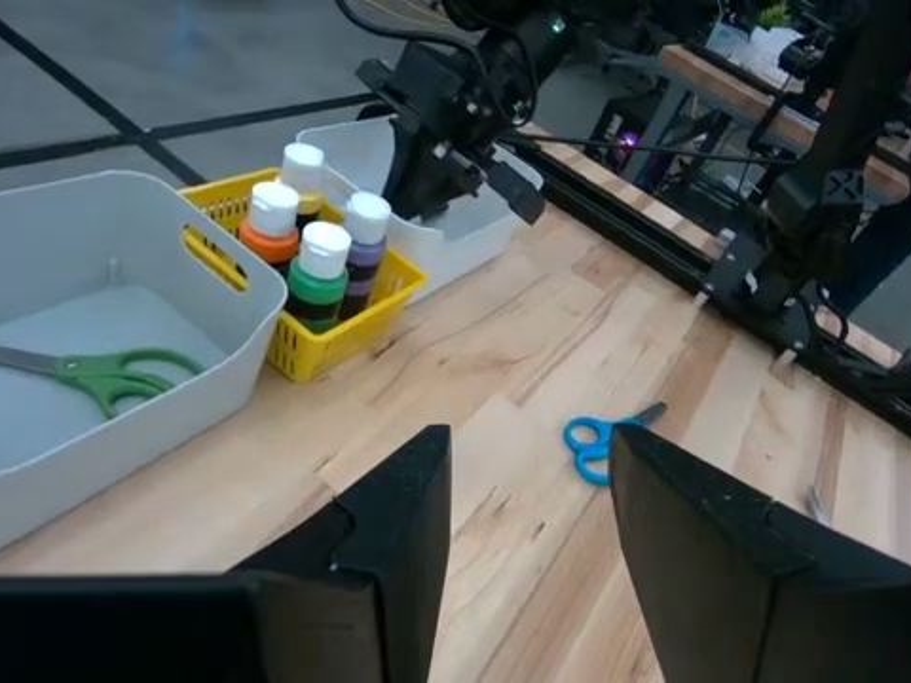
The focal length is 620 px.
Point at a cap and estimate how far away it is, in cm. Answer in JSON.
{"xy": [369, 209], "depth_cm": 38.0}
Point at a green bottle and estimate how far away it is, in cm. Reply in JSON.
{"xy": [317, 281], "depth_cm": 35.1}
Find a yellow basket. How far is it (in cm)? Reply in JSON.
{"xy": [304, 351], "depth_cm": 36.2}
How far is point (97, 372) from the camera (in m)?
0.337
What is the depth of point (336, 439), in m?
0.374
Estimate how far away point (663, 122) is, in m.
1.923
